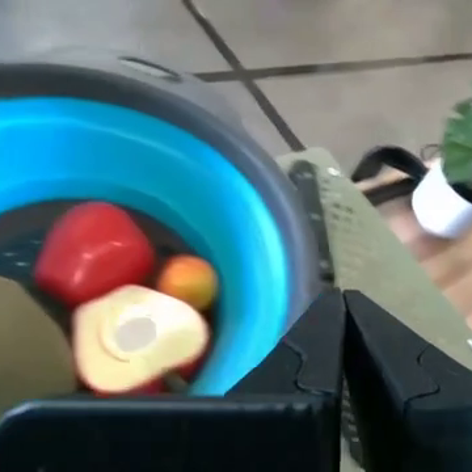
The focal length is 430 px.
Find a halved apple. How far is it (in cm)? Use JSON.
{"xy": [142, 333], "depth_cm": 18.6}
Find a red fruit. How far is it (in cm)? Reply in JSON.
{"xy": [97, 253], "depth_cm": 21.6}
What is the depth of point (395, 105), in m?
2.555
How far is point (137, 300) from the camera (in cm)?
19.8
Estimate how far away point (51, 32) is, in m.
1.879
